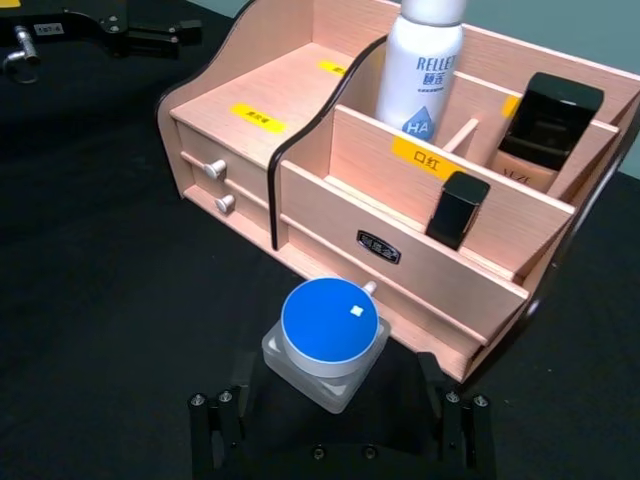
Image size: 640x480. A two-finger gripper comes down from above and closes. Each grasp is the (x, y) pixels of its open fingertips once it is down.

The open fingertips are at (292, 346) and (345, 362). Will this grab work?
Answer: No

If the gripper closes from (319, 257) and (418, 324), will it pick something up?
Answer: No

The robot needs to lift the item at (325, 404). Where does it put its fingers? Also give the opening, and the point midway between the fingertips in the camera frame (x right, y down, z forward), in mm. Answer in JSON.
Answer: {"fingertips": [[274, 307], [385, 380]], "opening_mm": 80, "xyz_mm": [6, 61, 237]}

